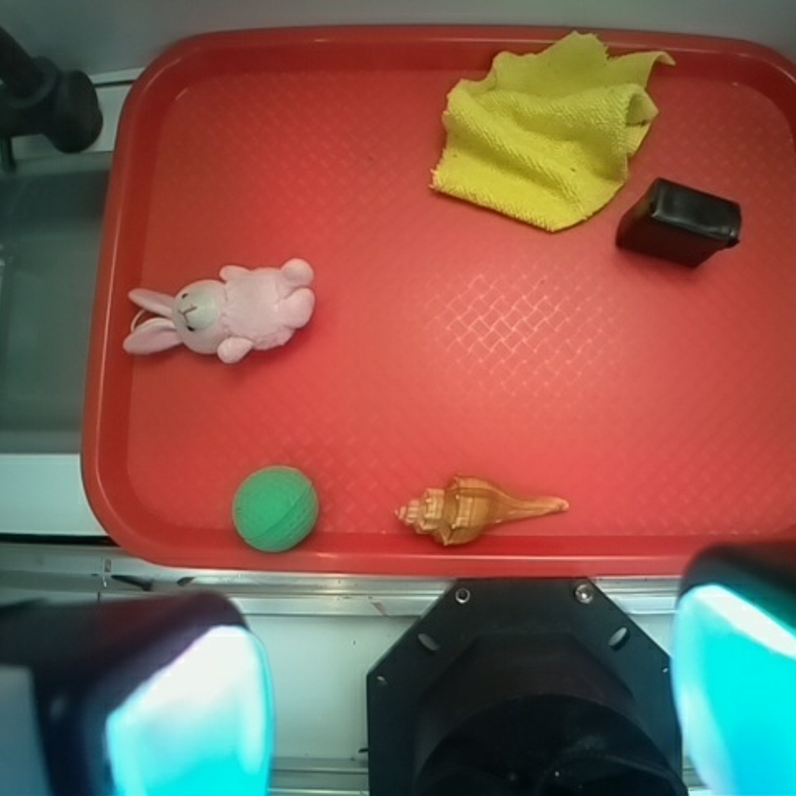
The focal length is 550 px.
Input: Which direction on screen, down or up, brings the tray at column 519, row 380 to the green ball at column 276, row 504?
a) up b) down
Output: b
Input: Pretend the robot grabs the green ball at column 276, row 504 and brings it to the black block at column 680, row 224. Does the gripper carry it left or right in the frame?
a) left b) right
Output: b
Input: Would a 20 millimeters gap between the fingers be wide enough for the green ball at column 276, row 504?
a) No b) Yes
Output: a
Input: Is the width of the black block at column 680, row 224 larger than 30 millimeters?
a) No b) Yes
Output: b
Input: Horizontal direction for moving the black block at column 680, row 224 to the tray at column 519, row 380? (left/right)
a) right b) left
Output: b
